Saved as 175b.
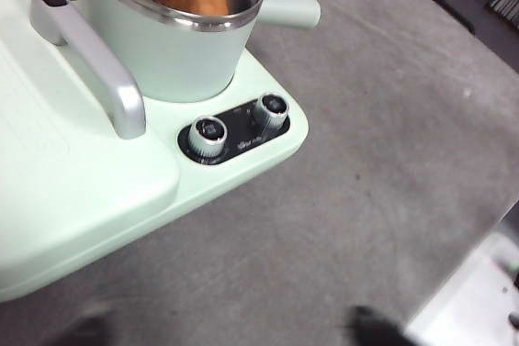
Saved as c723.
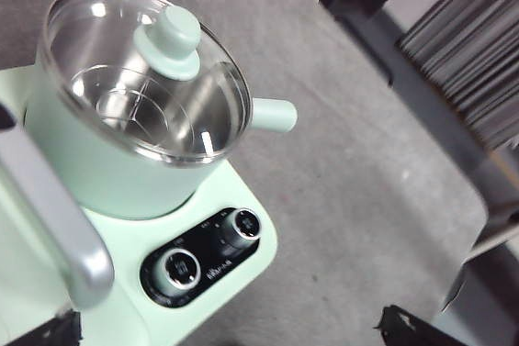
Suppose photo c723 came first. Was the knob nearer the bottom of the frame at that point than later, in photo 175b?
yes
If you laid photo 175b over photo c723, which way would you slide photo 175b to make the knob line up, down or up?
down
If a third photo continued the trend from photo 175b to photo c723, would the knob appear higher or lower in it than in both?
lower
